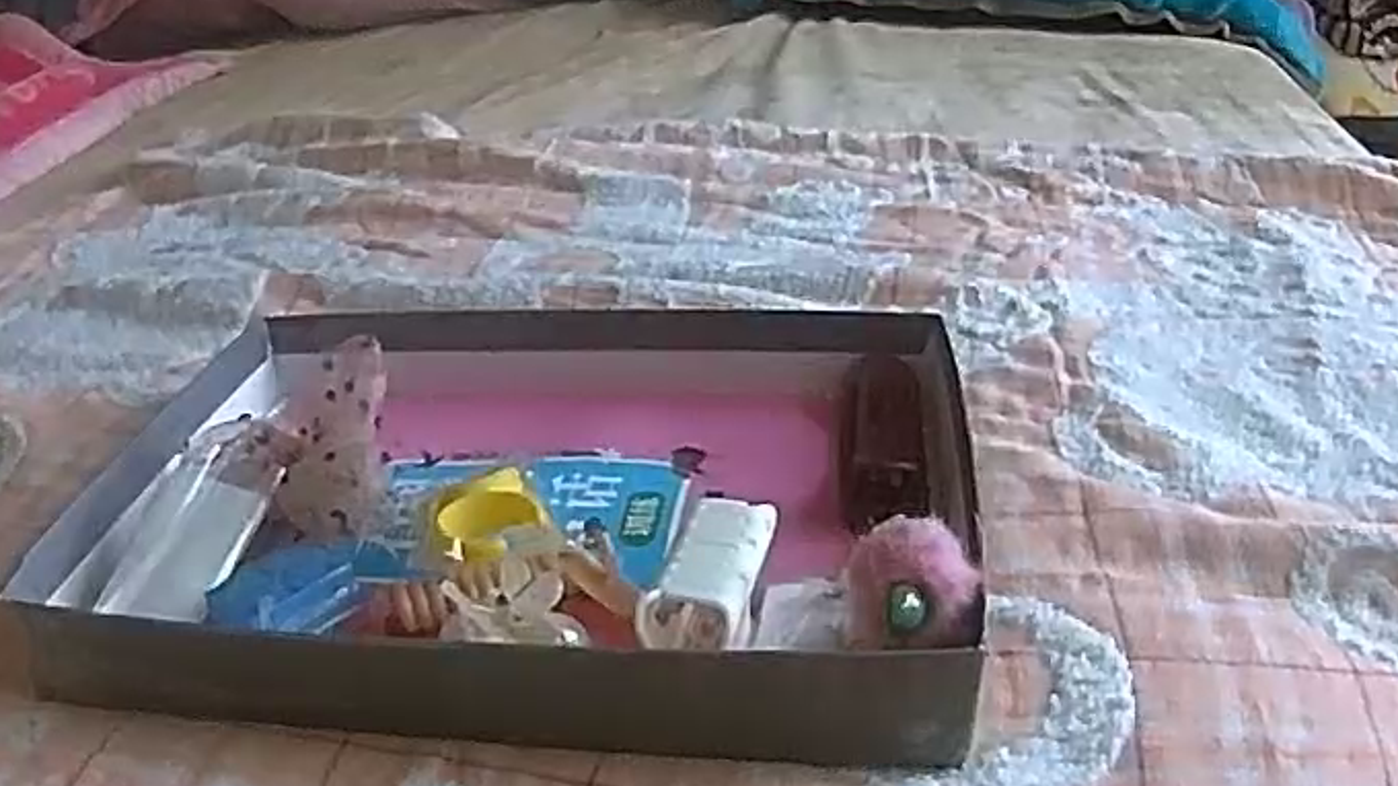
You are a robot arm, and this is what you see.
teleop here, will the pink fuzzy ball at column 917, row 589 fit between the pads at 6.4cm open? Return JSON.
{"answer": true}
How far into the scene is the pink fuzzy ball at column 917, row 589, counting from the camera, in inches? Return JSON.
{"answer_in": 13.0}
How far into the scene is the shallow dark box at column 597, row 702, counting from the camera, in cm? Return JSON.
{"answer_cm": 33.9}
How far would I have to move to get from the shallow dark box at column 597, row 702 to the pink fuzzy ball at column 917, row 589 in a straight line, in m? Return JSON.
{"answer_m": 0.092}
